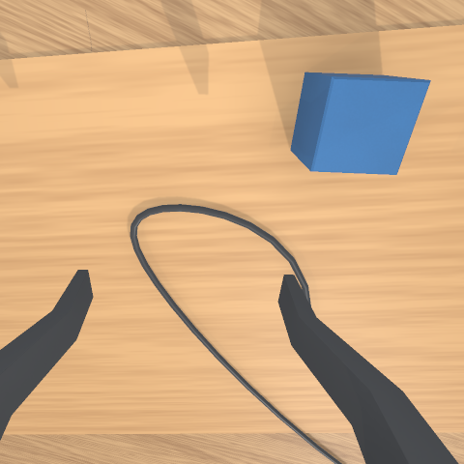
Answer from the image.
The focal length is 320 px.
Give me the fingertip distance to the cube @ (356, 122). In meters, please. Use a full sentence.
The distance separating the cube @ (356, 122) from the fingertips is 0.097 meters.
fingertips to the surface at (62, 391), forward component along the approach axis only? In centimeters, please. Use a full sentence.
Looking down the gripper's axis, the fingertips are behind the surface at (62, 391) by 5.3 centimeters.
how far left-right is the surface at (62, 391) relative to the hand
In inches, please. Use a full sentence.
Laterally, the surface at (62, 391) lies away from the gripper tips by 4.2 inches left.
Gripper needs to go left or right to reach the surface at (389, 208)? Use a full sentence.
For alignment with the surface at (389, 208), the direction of travel is right.
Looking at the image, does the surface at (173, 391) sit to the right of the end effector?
Nope
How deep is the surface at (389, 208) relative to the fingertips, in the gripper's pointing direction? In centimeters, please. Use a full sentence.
Projected onto the approach axis, the distance from the fingertips to the surface at (389, 208) comes to 6.0 centimeters.
